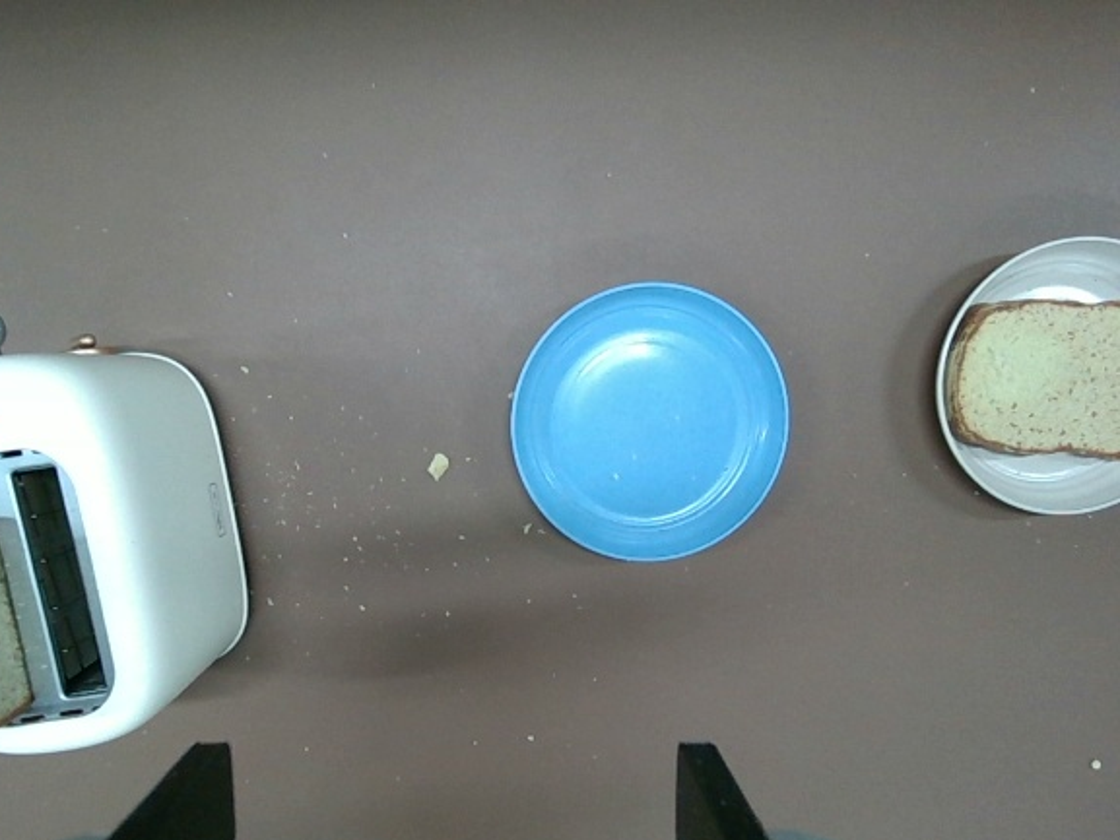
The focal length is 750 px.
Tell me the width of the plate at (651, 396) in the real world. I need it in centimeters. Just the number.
19.7
